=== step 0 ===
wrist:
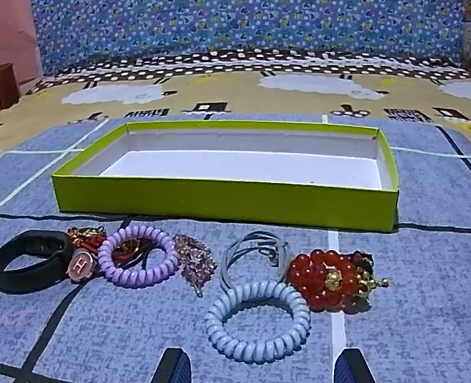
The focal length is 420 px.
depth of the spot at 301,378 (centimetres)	17.4
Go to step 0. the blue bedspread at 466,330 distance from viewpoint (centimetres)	19.1
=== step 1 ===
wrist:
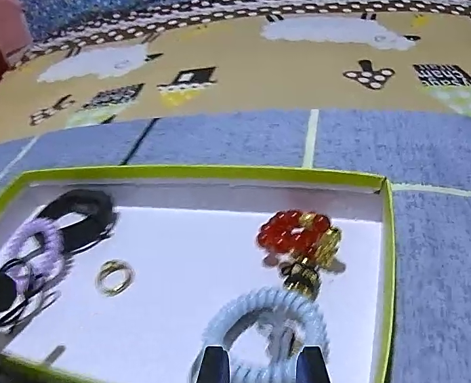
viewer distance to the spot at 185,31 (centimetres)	101.1
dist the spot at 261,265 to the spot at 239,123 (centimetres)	17.3
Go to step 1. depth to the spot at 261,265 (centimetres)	22.8
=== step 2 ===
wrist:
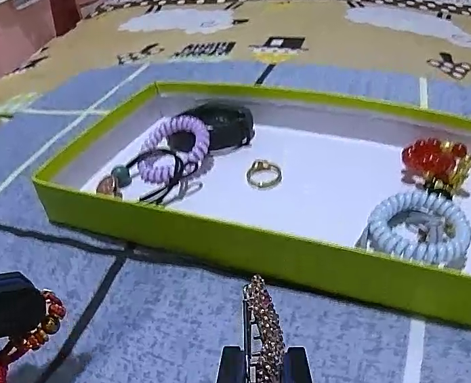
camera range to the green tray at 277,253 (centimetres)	18.3
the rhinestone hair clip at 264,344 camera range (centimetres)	11.7
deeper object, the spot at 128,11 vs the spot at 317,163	spot at 128,11
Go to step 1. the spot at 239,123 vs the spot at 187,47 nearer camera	spot at 239,123
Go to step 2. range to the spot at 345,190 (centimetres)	24.8
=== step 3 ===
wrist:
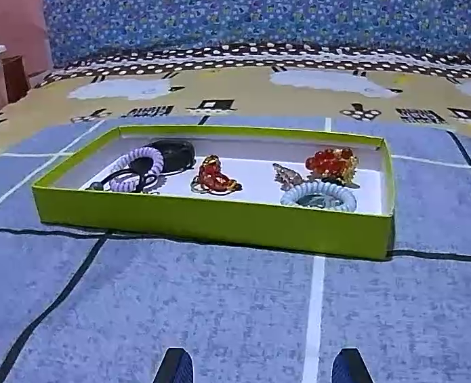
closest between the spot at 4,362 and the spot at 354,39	spot at 4,362
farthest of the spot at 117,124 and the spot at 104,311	spot at 117,124
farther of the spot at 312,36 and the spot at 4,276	spot at 312,36
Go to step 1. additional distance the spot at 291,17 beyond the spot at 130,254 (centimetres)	73.6
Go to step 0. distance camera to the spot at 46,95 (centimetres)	120.3
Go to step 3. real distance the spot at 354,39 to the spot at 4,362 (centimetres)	149.1
